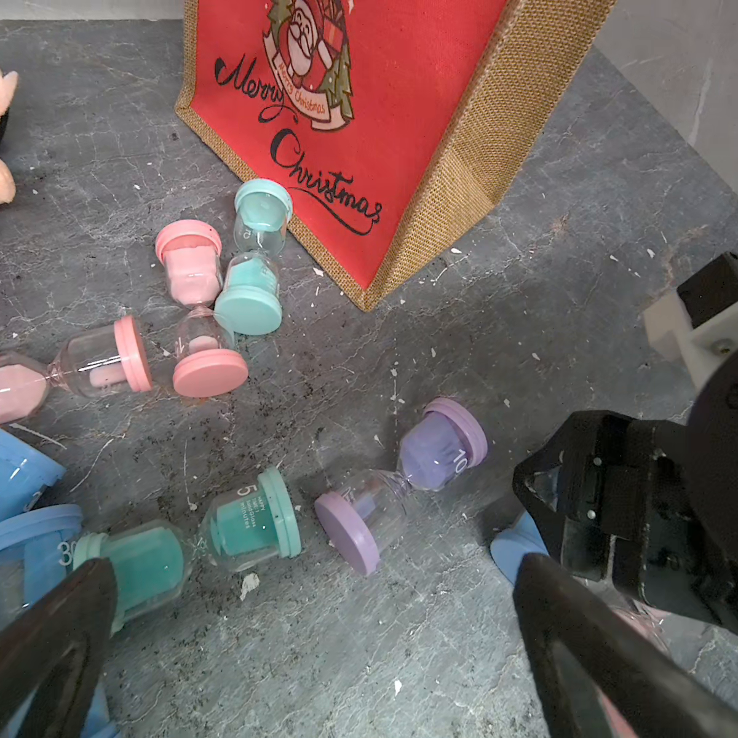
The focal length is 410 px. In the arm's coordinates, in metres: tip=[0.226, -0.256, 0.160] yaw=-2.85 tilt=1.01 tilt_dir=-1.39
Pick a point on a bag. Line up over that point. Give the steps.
Bag: pixel (380, 103)
Where the gripper would land: (268, 603)
Offset right in the image ≈ 0.043 m
Offset up in the image ≈ 0.237 m
Image right, in the arm's axes = (cos(yaw), sin(yaw)) = (cos(-2.85), sin(-2.85)) = (-0.958, -0.287)
Image up, in the arm's axes = (-sin(yaw), cos(yaw)) = (0.287, -0.958)
Move = offset right × image right + offset up × image up = 0.043 × (-0.958, -0.287) + 0.237 × (0.287, -0.958) = (0.027, -0.239) m
New position = tip + move = (0.226, -0.256) + (0.027, -0.239) = (0.253, -0.495) m
Length of the move = √(0.027² + (-0.239)²) = 0.241 m
Lined up before moving (within 0.02 m)? 0.241 ≥ 0.02, so no
